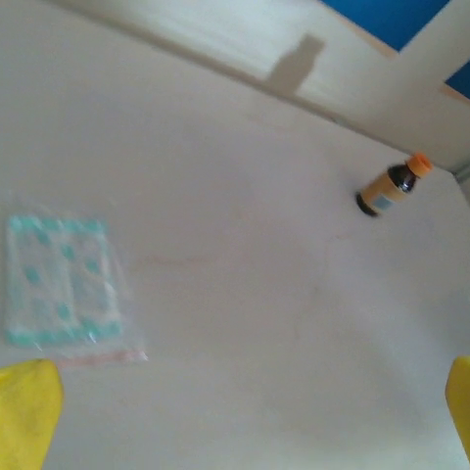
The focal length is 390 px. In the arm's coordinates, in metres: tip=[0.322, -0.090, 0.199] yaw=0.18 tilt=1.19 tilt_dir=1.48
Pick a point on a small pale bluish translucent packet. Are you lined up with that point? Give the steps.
Small pale bluish translucent packet: pixel (62, 282)
Spot straight below the gripper: (73, 464)
Gap right in the picture ≈ -0.037 m
Gap up in the picture ≈ 0.104 m
Picture right, in the arm's axes = (cos(yaw), sin(yaw)) = (cos(0.18), sin(0.18)) = (0.984, 0.179)
Picture up, in the arm's axes = (-sin(yaw), cos(yaw)) = (-0.179, 0.984)
Move = gap right × picture right + gap up × picture up = -0.037 × (0.984, 0.179) + 0.104 × (-0.179, 0.984) = (-0.055, 0.096) m
Goal = tip + move = (0.322, -0.090) + (-0.055, 0.096) = (0.267, 0.006) m
Distance to move = √((-0.055)² + 0.096²) = 0.111 m
Lined up (within 0.02 m)? 0.111 ≥ 0.02, so no
